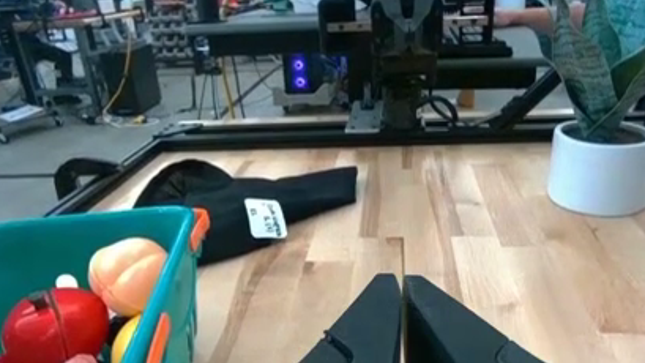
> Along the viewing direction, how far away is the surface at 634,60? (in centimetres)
47 cm
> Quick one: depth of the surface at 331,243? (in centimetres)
51 cm
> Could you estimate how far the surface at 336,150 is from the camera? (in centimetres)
75 cm
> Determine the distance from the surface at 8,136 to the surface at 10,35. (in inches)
32 in
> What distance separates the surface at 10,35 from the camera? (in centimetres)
403 cm
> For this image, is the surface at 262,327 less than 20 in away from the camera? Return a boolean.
True
